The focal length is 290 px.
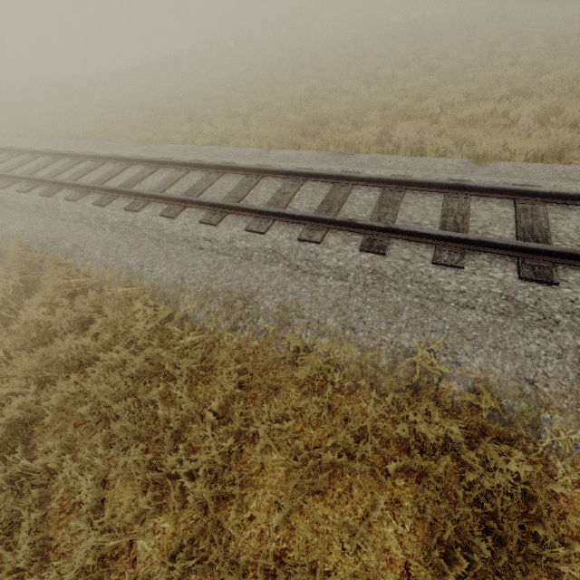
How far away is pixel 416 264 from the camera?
14.1ft

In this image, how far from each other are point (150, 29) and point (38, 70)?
108ft

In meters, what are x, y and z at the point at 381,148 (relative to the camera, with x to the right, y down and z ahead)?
(2.53, -3.94, 8.06)

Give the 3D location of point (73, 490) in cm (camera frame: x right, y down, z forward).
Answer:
(-245, 227, 329)

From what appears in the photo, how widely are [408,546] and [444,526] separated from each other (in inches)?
15.5

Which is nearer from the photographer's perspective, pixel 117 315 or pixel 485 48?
pixel 117 315

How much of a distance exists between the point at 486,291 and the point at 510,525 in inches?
99.5

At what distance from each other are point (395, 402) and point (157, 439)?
309cm

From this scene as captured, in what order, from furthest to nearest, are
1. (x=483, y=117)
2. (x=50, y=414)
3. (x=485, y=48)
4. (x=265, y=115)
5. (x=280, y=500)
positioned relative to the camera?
(x=485, y=48), (x=265, y=115), (x=483, y=117), (x=50, y=414), (x=280, y=500)

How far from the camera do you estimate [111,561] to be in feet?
9.86

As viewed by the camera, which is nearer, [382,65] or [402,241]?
[402,241]

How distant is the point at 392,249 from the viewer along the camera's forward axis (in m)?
4.59

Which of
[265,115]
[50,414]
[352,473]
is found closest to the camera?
[352,473]

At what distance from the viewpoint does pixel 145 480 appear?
3352 millimetres

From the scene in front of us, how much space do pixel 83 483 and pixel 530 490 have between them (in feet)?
14.8

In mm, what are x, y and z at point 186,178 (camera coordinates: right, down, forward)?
(-2635, -2842, 7363)

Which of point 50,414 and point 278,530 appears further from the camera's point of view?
point 50,414

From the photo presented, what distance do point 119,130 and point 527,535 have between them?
15335mm

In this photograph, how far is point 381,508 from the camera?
297cm

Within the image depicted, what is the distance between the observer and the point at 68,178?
27.0 feet

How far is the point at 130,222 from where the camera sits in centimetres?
629
